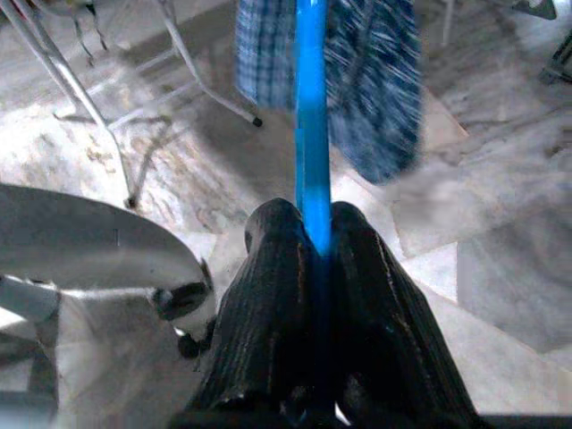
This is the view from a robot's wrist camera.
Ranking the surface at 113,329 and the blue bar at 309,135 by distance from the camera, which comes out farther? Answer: the surface at 113,329
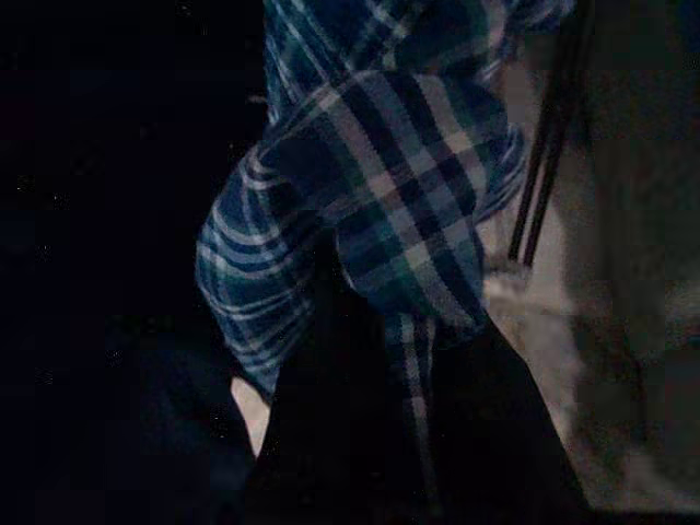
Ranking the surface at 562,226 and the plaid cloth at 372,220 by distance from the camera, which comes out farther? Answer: the surface at 562,226
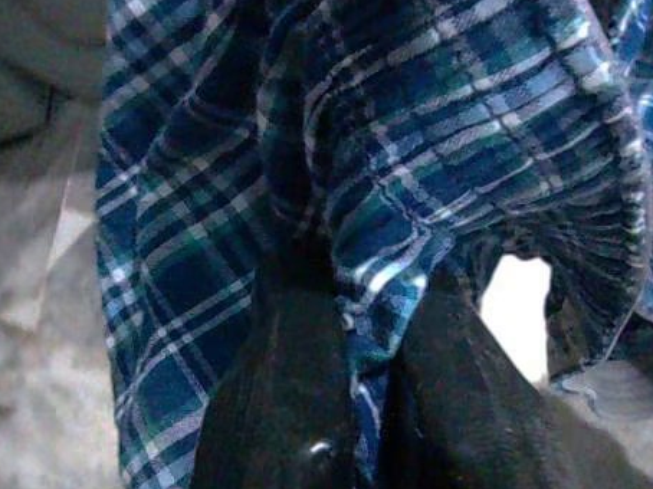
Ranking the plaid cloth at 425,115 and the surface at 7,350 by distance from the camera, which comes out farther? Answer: the surface at 7,350
